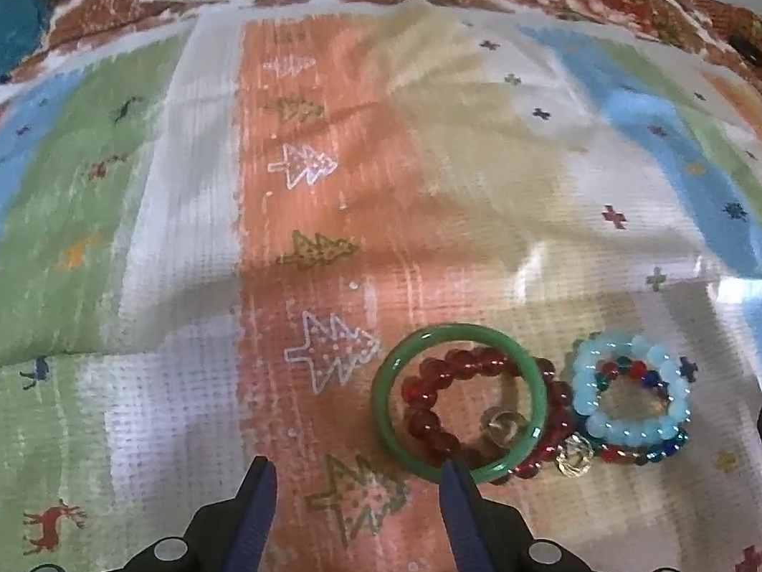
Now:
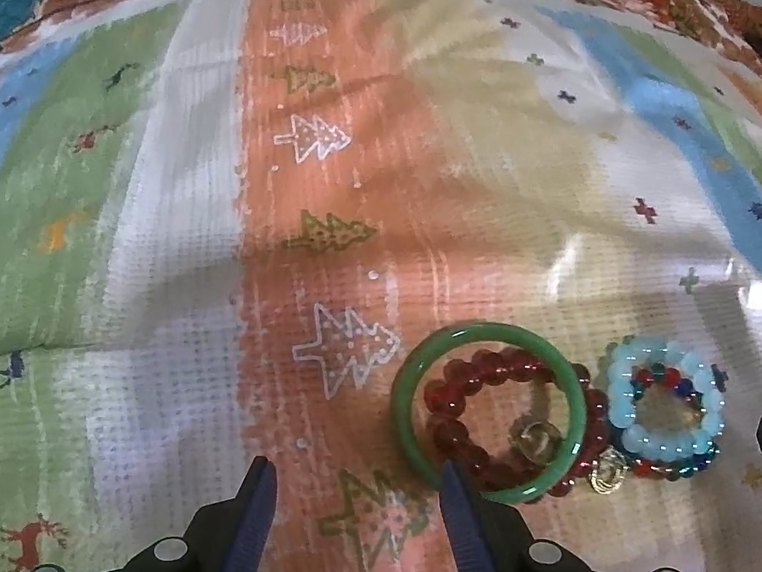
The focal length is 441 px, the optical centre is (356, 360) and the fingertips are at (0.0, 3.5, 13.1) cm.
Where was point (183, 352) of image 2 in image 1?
[189, 355]
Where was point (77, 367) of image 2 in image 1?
[97, 369]
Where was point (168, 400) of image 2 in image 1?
[176, 397]
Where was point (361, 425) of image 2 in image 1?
[345, 417]
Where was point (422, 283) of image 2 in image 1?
[398, 292]
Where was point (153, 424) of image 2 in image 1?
[163, 418]
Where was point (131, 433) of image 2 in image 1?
[144, 426]
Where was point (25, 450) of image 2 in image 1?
[48, 444]
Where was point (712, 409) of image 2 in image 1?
[679, 397]
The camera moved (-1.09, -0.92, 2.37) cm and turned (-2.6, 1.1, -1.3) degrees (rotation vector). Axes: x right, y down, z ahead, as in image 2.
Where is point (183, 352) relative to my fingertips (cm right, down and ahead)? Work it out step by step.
In image 1: (189, 355)
Lens distortion: small
Without the rotation = (189, 355) rotated by (2.6, -1.1, 1.3) degrees = (179, 331)
Disparity in y = 331 − 352 = -21 px
Pixels from centre = 331 − 360 = -29 px
Depth = (focal length × move down − pixels from centre × move ahead) ÷ disparity = (441 × (-0.92) − (-29) × 2.37) ÷ (-21) = (-405.72 − (-68.73)) ÷ (-21) = -336.99 ÷ (-21) = 16.0 cm
Right of the camera ≈ -6.6 cm
Down from the camera ≈ -0.3 cm
Offset = (right, down, depth) − fingertips = (-6.6, -0.3, 16.0) − (0.0, 3.5, 13.1) = (-6.6, -3.8, 2.9) cm
Between the fingers? no
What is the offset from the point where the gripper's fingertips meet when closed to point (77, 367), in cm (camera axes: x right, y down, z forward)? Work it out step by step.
In image 1: (97, 369)
Lens distortion: noticeable, but triangulation still works here
Without the rotation = (97, 369) rotated by (2.6, -1.1, 1.3) degrees = (85, 343)
Disparity in y = 343 − 367 = -24 px
Pixels from centre = 343 − 360 = -17 px
Depth = (focal length × move down − pixels from centre × move ahead) ÷ disparity = (441 × (-0.92) − (-17) × 2.37) ÷ (-24) = (-405.72 − (-40.29)) ÷ (-24) = -365.43 ÷ (-24) = 15.2 cm
Right of the camera ≈ -11.2 cm
Down from the camera ≈ 0.3 cm
Offset = (right, down, depth) − fingertips = (-11.2, 0.3, 15.2) − (0.0, 3.5, 13.1) = (-11.2, -3.2, 2.1) cm
Between the fingers? no
